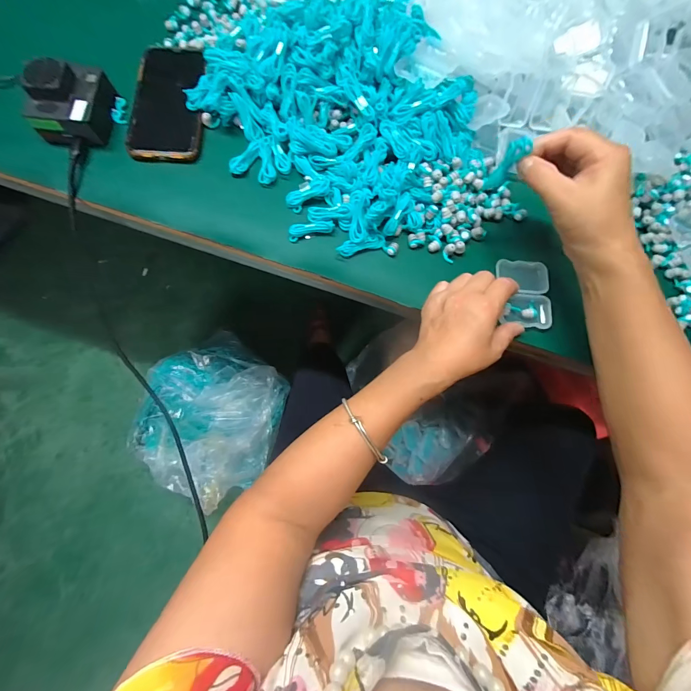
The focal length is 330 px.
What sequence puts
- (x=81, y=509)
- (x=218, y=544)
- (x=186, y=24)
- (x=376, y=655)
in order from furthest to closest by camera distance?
(x=81, y=509) → (x=186, y=24) → (x=218, y=544) → (x=376, y=655)

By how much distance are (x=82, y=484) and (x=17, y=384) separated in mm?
367

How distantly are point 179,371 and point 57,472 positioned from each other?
1.804 ft

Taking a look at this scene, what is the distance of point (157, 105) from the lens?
1.271 ft

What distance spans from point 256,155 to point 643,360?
429 mm

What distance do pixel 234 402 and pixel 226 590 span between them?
0.662m

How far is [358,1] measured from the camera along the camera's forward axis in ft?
1.147

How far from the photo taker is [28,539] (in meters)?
0.915

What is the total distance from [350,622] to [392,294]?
0.279m

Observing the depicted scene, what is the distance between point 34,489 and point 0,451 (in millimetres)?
145

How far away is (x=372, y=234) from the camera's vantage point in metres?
0.356

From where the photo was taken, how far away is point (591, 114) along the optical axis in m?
0.401

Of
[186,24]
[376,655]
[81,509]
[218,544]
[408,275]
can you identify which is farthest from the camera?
[81,509]

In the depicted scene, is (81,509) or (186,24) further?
(81,509)

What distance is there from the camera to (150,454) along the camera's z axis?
30.86 inches

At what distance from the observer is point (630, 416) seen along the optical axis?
0.886ft

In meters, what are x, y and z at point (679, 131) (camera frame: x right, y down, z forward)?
(0.421, -0.269, 0.411)

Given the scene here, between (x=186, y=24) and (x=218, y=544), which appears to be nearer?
(x=218, y=544)

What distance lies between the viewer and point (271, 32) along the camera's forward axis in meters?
0.349

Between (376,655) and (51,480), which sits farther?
(51,480)

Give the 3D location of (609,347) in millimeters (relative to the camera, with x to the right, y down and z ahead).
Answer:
(225, 2, 278)

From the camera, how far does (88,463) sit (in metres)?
0.931

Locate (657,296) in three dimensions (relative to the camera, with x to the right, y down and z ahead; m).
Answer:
(0.241, -0.038, 0.252)
